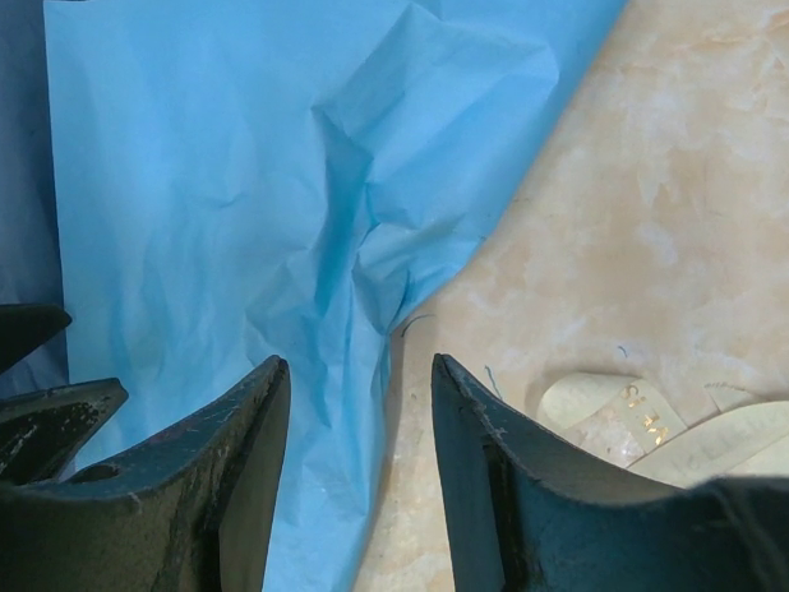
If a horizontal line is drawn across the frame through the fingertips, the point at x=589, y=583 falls below it.
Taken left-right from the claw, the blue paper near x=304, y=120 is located 2.8 centimeters to the left.
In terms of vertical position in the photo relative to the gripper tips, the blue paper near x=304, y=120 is further up.
